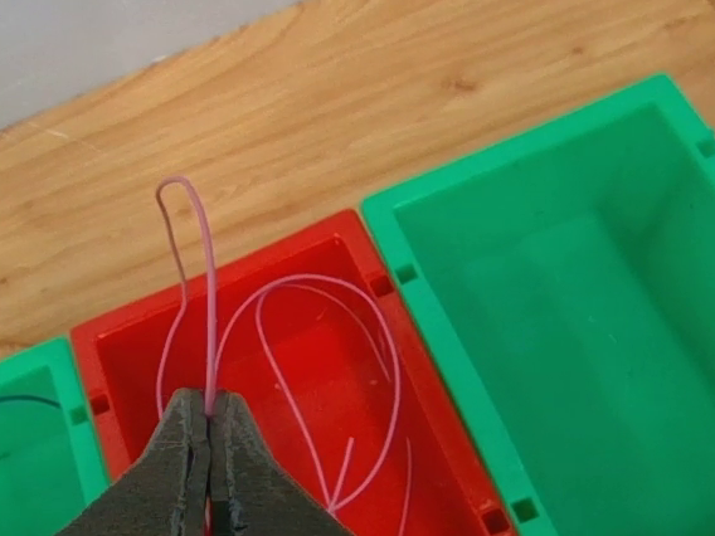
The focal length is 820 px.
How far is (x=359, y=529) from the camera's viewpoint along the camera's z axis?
339 mm

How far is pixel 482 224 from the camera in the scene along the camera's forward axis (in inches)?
13.82

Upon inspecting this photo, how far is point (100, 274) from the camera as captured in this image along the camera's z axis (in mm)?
401

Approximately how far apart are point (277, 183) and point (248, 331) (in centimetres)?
9.5

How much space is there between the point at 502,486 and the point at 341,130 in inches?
8.41

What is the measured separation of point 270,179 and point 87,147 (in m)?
0.107

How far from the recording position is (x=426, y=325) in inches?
11.41

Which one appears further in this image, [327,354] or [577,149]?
[327,354]

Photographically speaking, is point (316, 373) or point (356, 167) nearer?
point (316, 373)

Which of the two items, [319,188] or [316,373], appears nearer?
[316,373]

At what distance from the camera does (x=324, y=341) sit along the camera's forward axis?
14.62 inches

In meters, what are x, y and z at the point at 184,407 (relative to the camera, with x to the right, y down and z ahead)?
(-0.029, 0.023, 0.131)

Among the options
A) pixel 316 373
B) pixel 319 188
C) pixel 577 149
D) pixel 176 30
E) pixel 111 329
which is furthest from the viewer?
pixel 176 30

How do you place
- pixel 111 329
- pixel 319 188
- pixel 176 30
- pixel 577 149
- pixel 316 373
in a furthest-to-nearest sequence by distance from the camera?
pixel 176 30 > pixel 319 188 > pixel 316 373 > pixel 577 149 > pixel 111 329

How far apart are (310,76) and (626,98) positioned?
0.172 m

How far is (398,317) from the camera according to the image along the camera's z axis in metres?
0.293

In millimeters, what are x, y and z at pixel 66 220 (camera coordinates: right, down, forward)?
(-154, -26, 416)

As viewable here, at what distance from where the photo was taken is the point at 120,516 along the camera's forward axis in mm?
85

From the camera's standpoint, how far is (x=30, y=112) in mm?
444

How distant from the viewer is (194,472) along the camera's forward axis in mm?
101

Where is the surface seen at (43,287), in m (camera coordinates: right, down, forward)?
(-0.162, 0.009, 0.402)

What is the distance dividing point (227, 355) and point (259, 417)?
3.2cm

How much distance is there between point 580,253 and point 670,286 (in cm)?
3.9
